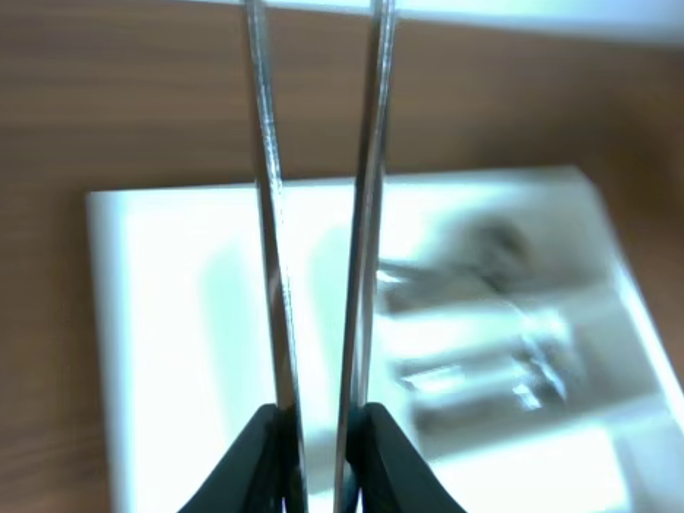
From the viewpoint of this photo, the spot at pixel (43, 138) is 36.9 centimeters away.
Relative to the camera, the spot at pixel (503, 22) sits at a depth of 61.6 centimeters.
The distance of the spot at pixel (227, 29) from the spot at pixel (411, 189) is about 25.2 centimeters.
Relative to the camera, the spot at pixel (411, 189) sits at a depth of 40.6 centimeters.
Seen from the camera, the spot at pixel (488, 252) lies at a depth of 45.6 centimeters.
